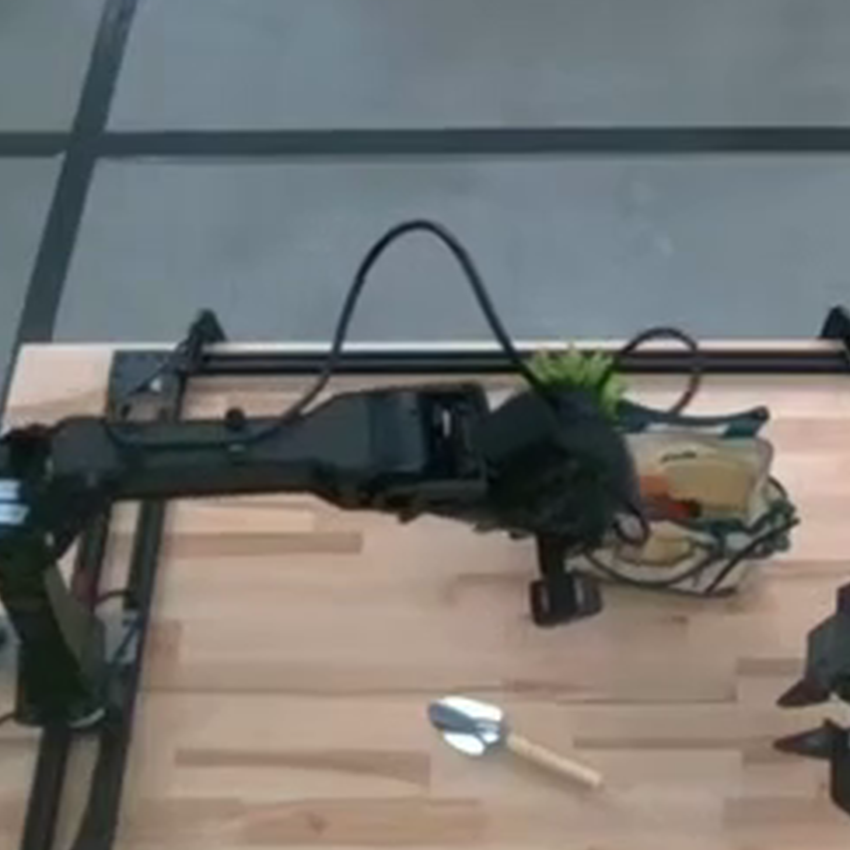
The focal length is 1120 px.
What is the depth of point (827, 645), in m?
0.785
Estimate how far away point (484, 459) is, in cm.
71.6
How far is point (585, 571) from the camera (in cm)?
80.7
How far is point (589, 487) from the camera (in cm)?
78.1
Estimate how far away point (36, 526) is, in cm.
67.1
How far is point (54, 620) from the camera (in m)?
0.825
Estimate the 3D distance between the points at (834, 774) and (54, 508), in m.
0.545
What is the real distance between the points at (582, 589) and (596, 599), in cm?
1.3
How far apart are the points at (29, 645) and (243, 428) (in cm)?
31.2
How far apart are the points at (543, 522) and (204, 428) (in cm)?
24.7
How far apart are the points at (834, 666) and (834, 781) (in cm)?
8.4
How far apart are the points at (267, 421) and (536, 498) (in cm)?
19.4
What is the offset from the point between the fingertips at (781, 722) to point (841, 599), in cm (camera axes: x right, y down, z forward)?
4.3, -10.0, -2.0
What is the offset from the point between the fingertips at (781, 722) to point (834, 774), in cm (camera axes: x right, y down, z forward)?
1.5, 1.7, -10.9
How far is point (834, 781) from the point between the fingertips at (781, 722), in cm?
11.5
